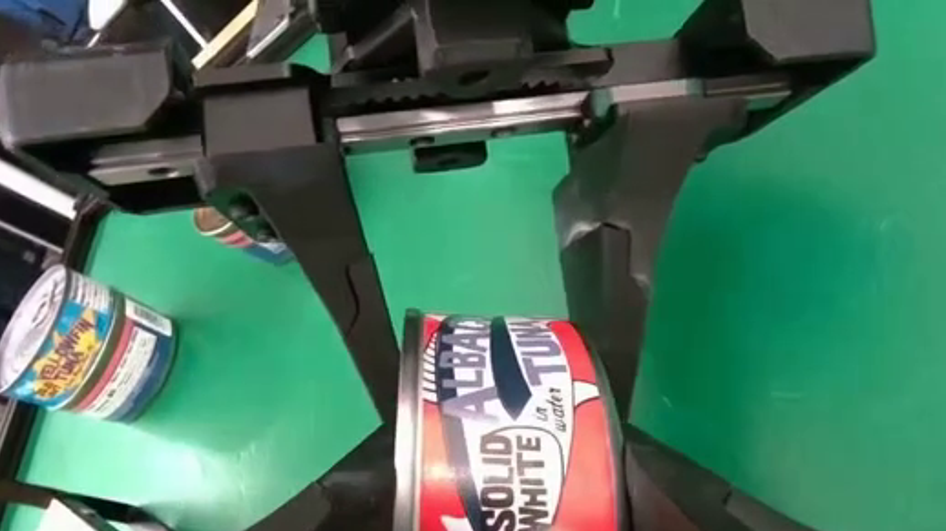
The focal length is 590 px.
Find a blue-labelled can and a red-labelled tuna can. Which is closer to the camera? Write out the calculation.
Blue-labelled can: at (81, 347), depth ~ 34.4 cm
Red-labelled tuna can: at (503, 477), depth ~ 8.2 cm
Depths: 8.2 < 34.4
Closer to the camera: red-labelled tuna can
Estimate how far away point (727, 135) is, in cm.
13.2
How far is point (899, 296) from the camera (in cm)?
15.4
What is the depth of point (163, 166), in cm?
12.3
